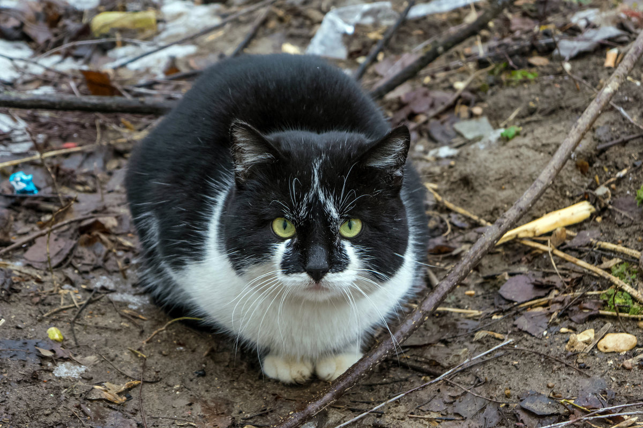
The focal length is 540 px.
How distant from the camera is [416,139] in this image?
4.05 m

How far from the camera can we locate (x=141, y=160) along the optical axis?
290 centimetres

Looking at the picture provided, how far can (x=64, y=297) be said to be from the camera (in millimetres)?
2678

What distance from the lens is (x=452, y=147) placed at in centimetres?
382

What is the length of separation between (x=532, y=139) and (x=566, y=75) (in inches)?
28.8

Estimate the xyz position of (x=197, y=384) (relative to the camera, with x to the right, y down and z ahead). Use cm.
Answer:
(-56, 77, 241)

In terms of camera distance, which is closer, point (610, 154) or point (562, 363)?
point (562, 363)

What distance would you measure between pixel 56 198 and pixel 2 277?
100 cm

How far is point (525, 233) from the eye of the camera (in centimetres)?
296

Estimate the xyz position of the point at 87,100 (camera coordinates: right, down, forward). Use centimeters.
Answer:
(-152, -74, 348)

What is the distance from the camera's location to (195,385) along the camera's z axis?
240 centimetres

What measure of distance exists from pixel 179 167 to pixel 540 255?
76.6 inches

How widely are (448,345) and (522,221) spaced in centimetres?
96

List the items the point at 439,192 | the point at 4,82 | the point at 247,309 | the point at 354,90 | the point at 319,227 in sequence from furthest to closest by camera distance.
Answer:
the point at 4,82 > the point at 439,192 > the point at 354,90 > the point at 247,309 > the point at 319,227

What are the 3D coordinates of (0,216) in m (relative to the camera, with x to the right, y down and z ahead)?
(-1.89, 0.01, 3.15)

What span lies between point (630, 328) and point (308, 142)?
5.05 ft

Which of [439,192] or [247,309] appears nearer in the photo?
[247,309]

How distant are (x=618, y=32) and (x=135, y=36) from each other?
4.35 metres

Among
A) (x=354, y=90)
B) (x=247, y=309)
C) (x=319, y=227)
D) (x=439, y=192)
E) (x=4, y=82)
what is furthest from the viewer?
(x=4, y=82)

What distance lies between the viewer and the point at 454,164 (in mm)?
3648

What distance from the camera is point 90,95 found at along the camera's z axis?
4.22m

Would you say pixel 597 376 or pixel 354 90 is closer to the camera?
pixel 597 376

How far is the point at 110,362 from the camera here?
234 centimetres
